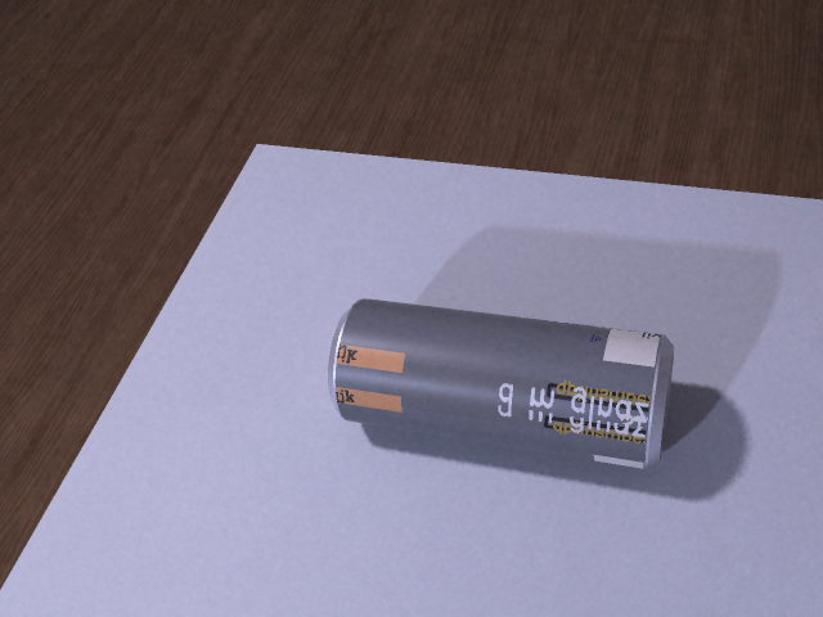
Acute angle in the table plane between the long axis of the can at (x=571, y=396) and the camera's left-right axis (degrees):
16
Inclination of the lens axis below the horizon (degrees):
50
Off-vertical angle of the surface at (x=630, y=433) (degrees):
27
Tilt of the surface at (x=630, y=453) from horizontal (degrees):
84
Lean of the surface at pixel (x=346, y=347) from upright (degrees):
66
